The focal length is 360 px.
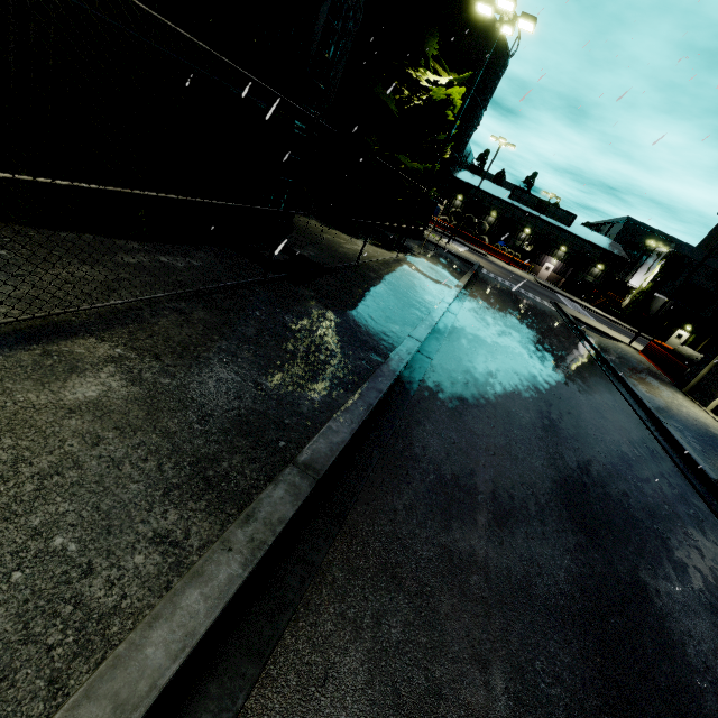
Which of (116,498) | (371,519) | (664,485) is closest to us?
(116,498)

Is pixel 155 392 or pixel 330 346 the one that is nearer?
pixel 155 392

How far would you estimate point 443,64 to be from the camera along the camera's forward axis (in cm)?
1636

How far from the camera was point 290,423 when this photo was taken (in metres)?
4.61

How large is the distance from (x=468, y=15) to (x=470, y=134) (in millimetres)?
10995

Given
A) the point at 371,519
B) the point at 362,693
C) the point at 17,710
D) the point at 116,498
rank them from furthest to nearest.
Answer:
the point at 371,519, the point at 116,498, the point at 362,693, the point at 17,710

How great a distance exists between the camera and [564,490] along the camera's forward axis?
572cm

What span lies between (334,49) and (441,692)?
10.6 m

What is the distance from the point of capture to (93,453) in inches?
118

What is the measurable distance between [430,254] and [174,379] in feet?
71.6

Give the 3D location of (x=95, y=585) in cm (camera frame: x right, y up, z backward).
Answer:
(-179, -154, -244)

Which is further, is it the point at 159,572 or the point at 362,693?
the point at 159,572

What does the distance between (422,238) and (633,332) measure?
3238 cm

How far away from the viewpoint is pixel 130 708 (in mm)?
1729

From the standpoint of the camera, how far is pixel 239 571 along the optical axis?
244cm

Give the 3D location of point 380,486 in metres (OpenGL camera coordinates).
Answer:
(0.25, -1.45, -4.09)

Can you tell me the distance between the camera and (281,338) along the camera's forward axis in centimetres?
616

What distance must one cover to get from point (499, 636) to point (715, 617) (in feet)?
12.4

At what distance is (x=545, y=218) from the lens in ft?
186

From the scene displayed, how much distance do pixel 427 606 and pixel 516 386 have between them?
691cm

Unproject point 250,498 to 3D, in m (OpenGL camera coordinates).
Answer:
(-1.05, -1.35, -3.48)

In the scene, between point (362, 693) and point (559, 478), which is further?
point (559, 478)

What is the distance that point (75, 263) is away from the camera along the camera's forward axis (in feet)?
16.7
